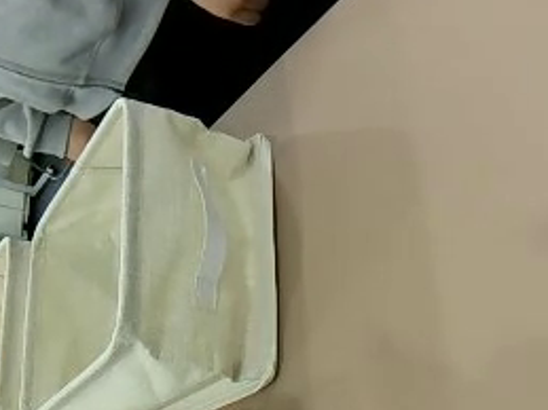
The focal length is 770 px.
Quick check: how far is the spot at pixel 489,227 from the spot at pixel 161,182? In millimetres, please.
253 mm.

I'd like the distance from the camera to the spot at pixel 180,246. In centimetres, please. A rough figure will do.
56 cm.

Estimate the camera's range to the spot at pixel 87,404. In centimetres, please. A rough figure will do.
60 cm.

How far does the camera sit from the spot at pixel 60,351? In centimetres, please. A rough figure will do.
75 cm.

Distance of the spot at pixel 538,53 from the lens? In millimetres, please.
423 mm.

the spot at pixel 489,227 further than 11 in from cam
Yes.

